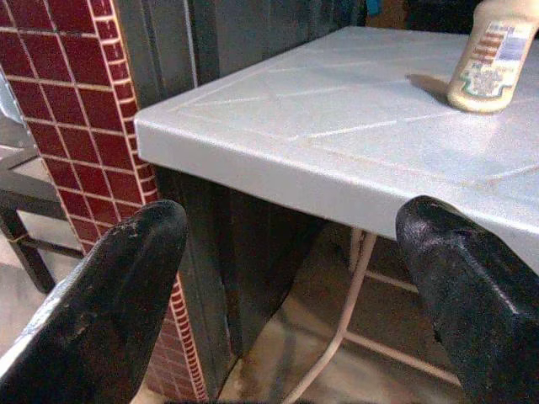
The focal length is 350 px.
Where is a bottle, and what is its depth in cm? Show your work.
Position in the image: (493, 59)
Opposite edges: (467, 43), (523, 63)
Span in pixels = sqrt((523 - 467)^2 + (63 - 43)^2) = 59 px
Real span ≈ 5.3 cm
Distance = focal length * real span / span in pixels = 350 * 5.3 / 59 = 31.4 cm
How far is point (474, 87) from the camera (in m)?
0.34
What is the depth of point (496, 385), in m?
0.06
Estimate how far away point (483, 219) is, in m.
0.21
